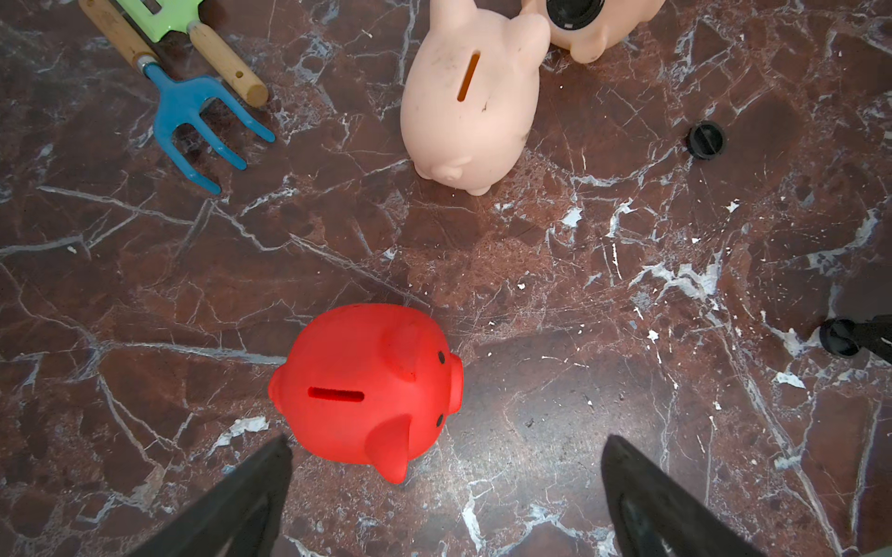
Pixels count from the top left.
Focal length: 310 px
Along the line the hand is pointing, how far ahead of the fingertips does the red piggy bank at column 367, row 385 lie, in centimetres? 6.9 cm
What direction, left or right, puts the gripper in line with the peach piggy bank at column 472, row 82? Right
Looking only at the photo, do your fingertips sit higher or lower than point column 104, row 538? Higher
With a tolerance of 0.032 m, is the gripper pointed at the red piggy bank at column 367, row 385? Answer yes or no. No
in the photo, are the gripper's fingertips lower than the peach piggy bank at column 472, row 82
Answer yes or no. Yes
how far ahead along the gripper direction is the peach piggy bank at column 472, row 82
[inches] 6.4 in
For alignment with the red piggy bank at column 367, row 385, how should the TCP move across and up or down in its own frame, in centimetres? Left by 4.3 cm / down by 4.2 cm
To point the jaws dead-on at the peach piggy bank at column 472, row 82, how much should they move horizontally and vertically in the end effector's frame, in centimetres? Right by 1.7 cm / up by 10.2 cm
